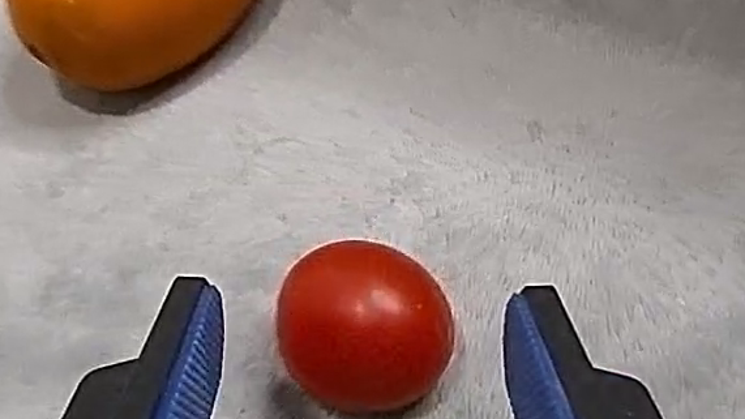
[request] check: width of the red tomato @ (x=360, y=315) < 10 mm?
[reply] no
